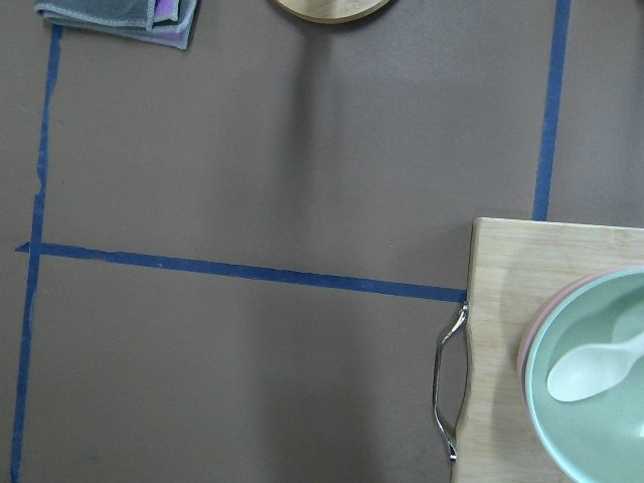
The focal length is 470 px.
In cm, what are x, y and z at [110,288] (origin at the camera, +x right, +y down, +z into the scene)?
(-17.7, 4.0, 38.7)

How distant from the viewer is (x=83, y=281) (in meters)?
0.390

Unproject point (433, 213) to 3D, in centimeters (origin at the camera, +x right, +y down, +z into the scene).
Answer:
(8.3, -2.0, 35.3)

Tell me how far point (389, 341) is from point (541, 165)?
173 mm

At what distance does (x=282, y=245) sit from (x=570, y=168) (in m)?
0.222

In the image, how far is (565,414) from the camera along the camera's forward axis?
0.299 meters

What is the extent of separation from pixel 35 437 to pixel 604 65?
1.777 feet

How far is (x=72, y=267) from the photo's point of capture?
1.284 feet

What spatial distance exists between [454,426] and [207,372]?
0.645ft

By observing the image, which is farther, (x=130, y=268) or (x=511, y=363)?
(x=130, y=268)

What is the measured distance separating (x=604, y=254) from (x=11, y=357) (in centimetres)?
47.9

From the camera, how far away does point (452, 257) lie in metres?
0.351

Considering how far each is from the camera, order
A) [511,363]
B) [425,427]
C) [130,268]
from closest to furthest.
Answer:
[511,363] → [425,427] → [130,268]

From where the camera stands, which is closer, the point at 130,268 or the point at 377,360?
the point at 377,360

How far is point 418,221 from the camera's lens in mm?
354

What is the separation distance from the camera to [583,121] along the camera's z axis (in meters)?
0.338

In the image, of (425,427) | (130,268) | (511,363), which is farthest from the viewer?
(130,268)

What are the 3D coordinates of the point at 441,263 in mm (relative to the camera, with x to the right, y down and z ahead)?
(89, 18, 352)

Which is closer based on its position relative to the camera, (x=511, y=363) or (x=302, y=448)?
(x=511, y=363)

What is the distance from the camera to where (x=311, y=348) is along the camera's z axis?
366mm

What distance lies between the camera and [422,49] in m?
0.353

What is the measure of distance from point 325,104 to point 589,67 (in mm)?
194

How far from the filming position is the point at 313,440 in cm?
36.6
